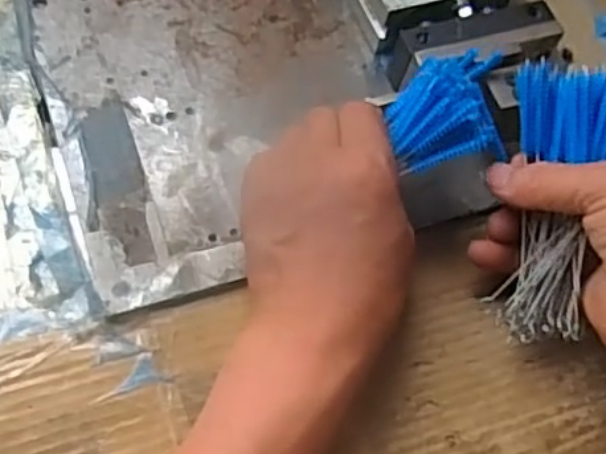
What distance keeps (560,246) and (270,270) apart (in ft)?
0.478

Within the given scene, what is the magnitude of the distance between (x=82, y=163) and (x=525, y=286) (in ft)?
0.801

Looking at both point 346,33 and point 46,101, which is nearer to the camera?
point 46,101

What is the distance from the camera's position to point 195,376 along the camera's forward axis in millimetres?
391

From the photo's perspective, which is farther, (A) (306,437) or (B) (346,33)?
(B) (346,33)

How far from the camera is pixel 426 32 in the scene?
0.457m

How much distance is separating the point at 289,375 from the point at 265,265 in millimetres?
55

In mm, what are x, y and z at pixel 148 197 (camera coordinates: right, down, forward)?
(-85, -16, 425)

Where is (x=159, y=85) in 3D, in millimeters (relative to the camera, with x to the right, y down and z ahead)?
(-86, -84, 461)

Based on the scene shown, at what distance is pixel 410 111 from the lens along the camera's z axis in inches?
15.38

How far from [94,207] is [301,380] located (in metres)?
0.153

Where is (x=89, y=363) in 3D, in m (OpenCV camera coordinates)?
(-0.107, 0.068, 0.385)

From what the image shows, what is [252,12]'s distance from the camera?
498 mm

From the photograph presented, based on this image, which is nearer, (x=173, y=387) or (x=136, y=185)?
(x=173, y=387)

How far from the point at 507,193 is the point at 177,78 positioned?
0.665 feet

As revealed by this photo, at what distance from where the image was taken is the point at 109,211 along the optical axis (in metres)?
0.417

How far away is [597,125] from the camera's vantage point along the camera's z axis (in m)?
0.379

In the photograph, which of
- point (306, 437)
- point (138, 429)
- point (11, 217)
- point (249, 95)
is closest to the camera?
point (306, 437)

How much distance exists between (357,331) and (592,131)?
14.6 cm

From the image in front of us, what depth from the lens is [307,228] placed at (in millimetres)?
367

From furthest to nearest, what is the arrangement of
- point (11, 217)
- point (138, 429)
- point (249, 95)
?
point (249, 95) > point (11, 217) > point (138, 429)

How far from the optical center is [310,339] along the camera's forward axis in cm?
35.6

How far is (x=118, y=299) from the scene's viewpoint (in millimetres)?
397
